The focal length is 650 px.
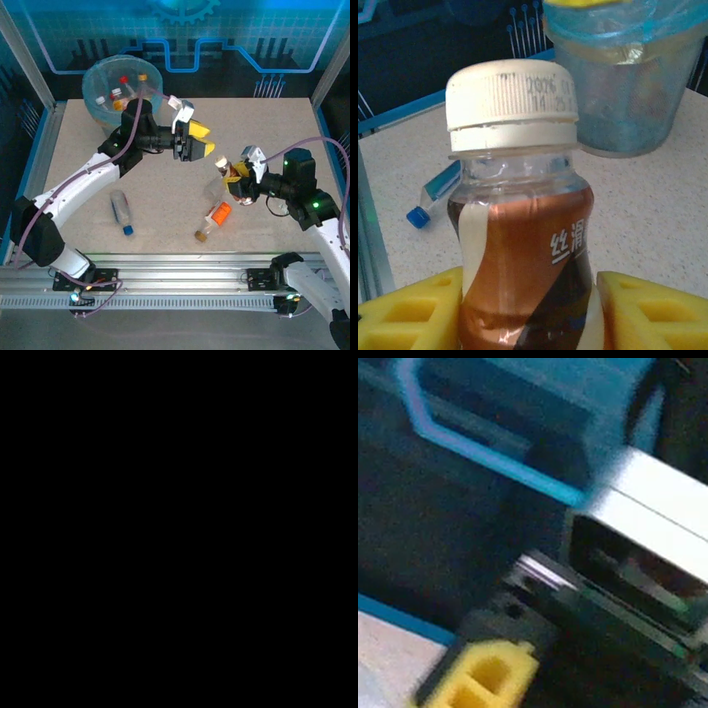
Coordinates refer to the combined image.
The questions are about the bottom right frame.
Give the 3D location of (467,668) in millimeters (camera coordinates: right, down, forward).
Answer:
(-20, 42, 199)

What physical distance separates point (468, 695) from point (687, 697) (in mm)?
67

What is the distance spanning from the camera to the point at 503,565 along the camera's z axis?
2.389 feet

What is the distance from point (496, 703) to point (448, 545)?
520 millimetres

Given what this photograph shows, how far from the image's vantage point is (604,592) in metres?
0.22

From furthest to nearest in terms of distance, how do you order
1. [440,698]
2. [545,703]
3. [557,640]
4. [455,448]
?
[455,448] > [545,703] > [557,640] > [440,698]

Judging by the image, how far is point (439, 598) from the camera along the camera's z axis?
2.437ft

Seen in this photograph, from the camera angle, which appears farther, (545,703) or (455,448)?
(455,448)

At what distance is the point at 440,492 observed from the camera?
0.67 meters

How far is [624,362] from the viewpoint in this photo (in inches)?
24.59

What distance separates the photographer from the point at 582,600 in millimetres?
219

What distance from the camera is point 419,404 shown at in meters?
0.62

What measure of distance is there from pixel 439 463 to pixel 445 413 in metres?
0.05

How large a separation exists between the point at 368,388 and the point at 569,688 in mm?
455

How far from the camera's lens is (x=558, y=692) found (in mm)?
240

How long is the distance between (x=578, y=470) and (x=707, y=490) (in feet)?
1.68

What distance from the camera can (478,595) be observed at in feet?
2.45

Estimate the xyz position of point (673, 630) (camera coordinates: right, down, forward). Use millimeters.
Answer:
(44, 32, 222)

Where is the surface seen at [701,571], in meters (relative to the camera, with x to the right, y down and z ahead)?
(0.038, 0.009, 0.158)

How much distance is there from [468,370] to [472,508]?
14.8cm

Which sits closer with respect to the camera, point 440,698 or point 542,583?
point 440,698

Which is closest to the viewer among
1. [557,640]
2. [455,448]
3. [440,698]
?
[440,698]
